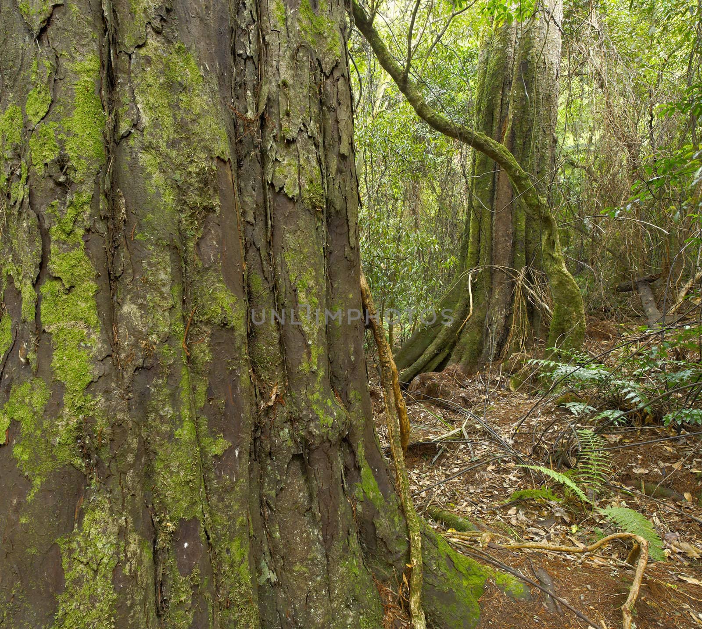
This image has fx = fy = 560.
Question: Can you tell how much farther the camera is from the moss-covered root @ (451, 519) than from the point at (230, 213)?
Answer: From the viewpoint, the moss-covered root @ (451, 519) is farther than the point at (230, 213) by approximately 3.1 feet.

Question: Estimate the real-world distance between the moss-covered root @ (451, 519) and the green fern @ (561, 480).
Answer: The distance of the moss-covered root @ (451, 519) from the green fern @ (561, 480) is about 1.7 feet.

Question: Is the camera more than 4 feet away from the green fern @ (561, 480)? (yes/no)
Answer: Yes.

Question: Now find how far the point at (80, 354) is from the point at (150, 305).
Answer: The distance separating the point at (150, 305) and the point at (80, 354) is roughly 0.6 feet.

